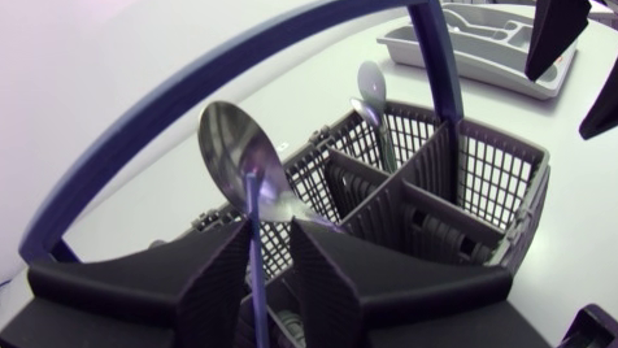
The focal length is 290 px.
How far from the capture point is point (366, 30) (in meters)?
0.77

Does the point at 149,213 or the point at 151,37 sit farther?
the point at 151,37

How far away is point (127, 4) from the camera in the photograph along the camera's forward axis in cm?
43.2

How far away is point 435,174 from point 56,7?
0.66 metres

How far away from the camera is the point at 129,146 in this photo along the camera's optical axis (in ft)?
0.26

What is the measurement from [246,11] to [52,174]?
0.57m

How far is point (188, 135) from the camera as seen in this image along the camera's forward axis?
61.5 cm

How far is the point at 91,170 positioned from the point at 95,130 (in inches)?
21.72

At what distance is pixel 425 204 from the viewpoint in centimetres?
17.1

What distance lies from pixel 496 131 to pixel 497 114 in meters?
0.23

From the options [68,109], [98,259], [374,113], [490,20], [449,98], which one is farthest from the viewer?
[490,20]

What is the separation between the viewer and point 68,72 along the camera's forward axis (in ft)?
1.32

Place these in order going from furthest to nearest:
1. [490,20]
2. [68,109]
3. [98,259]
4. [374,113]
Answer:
[490,20] > [68,109] > [98,259] > [374,113]

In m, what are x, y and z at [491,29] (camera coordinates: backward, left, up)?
(-0.476, -0.394, 0.288)

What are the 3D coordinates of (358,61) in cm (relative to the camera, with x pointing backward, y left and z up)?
(-60.5, -11.4, 24.2)

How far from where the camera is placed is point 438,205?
0.16 metres

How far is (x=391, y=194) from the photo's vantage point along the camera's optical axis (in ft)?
0.56

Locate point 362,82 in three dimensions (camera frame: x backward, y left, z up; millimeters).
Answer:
(-217, -43, 70)

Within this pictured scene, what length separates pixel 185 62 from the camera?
1.821ft

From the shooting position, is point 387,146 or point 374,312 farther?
point 387,146

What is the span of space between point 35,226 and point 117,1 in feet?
1.88

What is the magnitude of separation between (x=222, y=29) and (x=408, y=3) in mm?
578

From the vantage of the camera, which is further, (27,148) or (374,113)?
(27,148)
